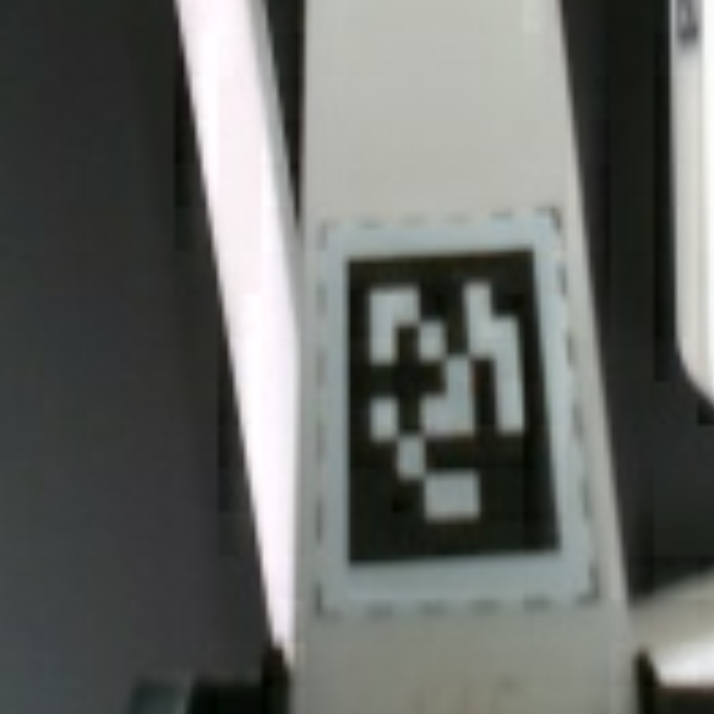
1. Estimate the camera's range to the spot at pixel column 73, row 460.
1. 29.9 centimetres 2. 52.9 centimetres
1. 29.9 centimetres
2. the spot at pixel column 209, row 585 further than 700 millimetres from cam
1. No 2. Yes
1. No
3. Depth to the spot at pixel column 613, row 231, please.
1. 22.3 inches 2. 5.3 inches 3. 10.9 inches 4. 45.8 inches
3. 10.9 inches
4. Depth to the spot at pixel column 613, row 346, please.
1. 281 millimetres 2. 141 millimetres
1. 281 millimetres
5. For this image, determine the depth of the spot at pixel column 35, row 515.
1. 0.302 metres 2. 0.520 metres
1. 0.302 metres
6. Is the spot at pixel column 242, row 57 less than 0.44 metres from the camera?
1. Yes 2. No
1. Yes
